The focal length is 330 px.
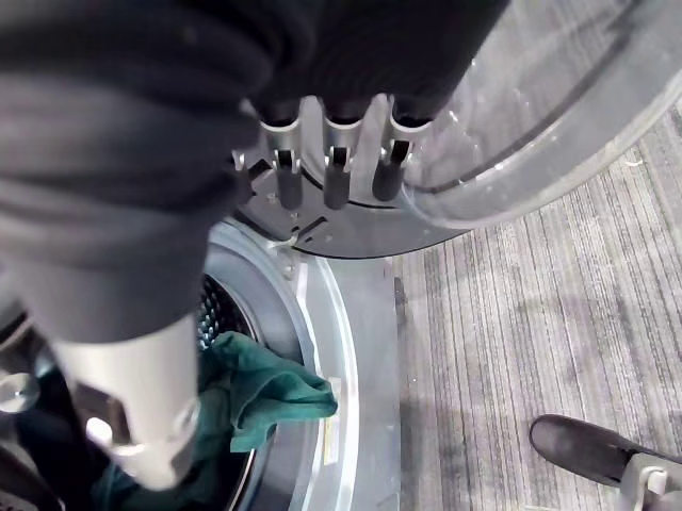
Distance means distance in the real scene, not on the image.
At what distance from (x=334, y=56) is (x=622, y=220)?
66.4cm

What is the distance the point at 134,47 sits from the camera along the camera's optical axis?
4.4cm

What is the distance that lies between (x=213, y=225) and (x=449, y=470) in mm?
634

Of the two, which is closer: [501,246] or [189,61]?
[189,61]

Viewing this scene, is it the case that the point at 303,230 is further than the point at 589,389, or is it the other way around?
the point at 589,389

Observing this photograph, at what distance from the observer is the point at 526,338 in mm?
556

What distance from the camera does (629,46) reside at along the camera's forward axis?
0.640 ft

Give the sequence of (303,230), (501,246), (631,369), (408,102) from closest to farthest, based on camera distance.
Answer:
(408,102) → (303,230) → (631,369) → (501,246)

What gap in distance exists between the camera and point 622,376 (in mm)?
482

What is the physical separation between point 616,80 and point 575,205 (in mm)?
449

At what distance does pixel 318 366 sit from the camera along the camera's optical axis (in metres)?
0.40

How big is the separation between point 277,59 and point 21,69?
1.41 inches

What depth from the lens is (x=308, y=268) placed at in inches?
16.18

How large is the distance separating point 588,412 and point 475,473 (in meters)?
0.19

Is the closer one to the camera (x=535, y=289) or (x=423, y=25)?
(x=423, y=25)

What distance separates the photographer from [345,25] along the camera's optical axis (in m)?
0.06

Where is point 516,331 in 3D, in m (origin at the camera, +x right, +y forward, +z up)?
(0.309, 0.566, -0.097)

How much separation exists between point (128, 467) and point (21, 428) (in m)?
0.15

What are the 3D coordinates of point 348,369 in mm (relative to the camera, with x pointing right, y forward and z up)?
(19, 421, -121)

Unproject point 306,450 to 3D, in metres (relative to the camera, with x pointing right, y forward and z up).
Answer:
(-0.031, 0.384, -0.203)

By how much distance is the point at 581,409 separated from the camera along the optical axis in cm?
49.3

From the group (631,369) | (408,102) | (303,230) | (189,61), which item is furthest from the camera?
(631,369)

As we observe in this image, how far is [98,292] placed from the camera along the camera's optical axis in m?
0.06
